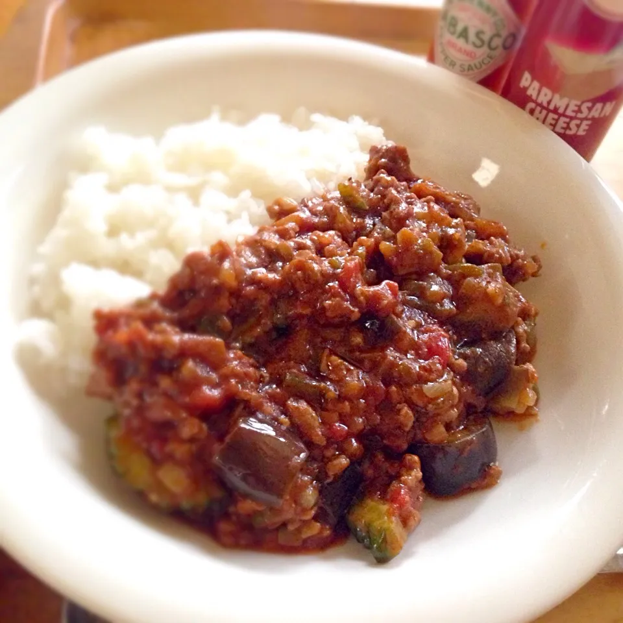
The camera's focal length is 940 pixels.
### How wide should I open the fingers to get around the glossy curry sauce near (322, 363)? No need to be exact.
4 inches

### What does the white rice measure lengthwise? No need to be exact.
5 inches

